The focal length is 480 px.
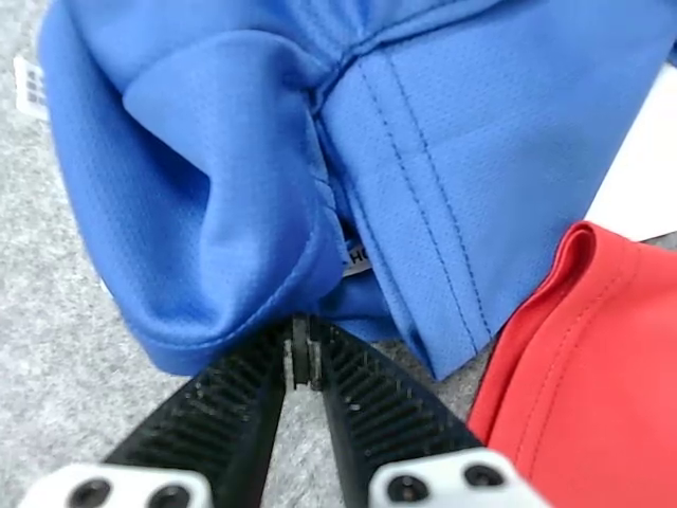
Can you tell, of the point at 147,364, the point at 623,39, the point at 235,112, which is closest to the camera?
the point at 235,112

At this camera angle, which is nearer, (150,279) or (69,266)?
(150,279)

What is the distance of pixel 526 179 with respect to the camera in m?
0.112

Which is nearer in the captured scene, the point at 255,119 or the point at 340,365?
the point at 255,119

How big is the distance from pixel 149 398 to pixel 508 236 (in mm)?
110

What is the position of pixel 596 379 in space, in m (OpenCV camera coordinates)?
(0.080, 0.039, 0.143)

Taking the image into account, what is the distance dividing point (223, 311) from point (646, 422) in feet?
0.431

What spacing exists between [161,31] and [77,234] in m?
0.081

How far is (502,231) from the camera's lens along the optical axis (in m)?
0.115

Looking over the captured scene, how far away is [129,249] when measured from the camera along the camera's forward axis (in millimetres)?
96

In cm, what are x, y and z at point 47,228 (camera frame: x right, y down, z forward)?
(-8.3, -0.6, 14.3)

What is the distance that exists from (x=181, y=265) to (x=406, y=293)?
0.168 feet

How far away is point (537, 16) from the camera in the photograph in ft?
0.321

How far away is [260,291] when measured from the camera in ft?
0.303

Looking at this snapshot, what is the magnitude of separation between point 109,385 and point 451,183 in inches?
4.44

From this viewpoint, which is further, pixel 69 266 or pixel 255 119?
pixel 69 266

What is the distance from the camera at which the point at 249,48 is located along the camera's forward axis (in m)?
0.084

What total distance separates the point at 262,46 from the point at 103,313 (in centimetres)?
9.7

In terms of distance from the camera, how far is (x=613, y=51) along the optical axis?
10.4cm

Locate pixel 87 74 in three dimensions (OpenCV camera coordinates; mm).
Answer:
(-46, -34, 93)

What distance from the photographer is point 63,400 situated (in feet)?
0.467

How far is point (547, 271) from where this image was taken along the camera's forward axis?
0.440 ft

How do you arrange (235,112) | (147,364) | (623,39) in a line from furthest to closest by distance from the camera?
(147,364) > (623,39) > (235,112)
